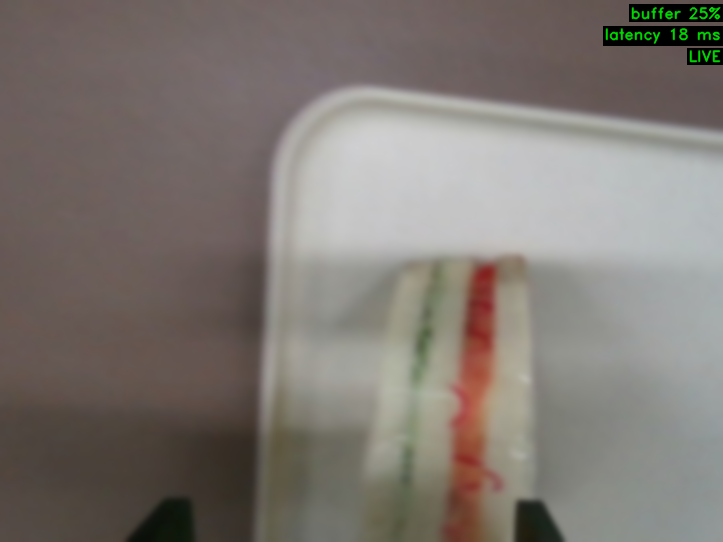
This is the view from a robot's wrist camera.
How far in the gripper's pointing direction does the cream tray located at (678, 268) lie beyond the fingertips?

Around 6.8cm

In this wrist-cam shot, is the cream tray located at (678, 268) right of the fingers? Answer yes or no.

Yes

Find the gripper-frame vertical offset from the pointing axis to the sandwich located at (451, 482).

Up: 0.6cm

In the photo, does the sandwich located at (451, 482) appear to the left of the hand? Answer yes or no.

No

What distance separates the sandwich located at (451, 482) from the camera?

Around 16.6cm

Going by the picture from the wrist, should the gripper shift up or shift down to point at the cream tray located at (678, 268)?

Up

